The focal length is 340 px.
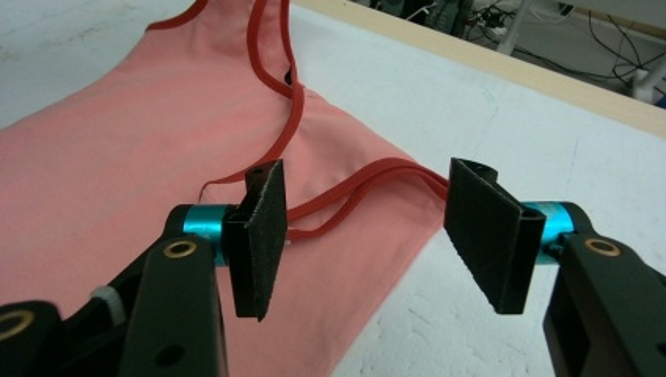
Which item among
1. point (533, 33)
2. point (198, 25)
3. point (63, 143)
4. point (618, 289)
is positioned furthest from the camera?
point (533, 33)

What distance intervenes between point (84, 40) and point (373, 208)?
0.351m

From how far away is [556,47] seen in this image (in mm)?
1680

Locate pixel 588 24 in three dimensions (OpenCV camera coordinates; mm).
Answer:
(1397, -895, 1852)

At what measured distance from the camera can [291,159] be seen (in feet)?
0.842

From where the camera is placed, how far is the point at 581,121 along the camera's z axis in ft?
1.012

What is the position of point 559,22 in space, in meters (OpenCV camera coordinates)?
(1.237, -0.900, 1.844)

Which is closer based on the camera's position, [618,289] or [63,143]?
[618,289]

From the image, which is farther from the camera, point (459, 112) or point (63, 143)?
point (459, 112)

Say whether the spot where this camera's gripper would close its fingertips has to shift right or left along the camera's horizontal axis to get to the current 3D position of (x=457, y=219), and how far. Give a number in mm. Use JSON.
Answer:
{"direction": "right", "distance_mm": 31}

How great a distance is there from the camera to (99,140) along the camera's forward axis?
263 millimetres

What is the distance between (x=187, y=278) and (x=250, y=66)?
308 millimetres

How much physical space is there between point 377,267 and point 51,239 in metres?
0.202

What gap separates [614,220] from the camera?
0.242m

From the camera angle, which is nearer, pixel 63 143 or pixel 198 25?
pixel 63 143

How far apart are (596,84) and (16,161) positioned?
1.922 metres

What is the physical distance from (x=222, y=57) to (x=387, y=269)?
10.53 inches

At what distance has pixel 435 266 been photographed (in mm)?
213

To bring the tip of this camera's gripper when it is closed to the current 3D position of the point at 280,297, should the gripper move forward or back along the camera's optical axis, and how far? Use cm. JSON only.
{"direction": "forward", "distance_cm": 8.2}

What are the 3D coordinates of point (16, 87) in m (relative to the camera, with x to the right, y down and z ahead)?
(-0.278, -0.089, 0.299)

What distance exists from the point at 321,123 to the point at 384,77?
10.6 cm

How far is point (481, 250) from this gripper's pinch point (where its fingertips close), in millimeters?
39

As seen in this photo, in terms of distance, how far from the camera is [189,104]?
295mm

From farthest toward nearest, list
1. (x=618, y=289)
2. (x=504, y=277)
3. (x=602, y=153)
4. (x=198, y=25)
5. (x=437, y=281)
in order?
1. (x=198, y=25)
2. (x=602, y=153)
3. (x=437, y=281)
4. (x=504, y=277)
5. (x=618, y=289)

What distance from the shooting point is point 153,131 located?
27.2 centimetres

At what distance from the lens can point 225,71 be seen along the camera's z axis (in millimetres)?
328

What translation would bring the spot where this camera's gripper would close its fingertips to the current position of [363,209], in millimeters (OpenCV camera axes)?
(12, 8, 120)
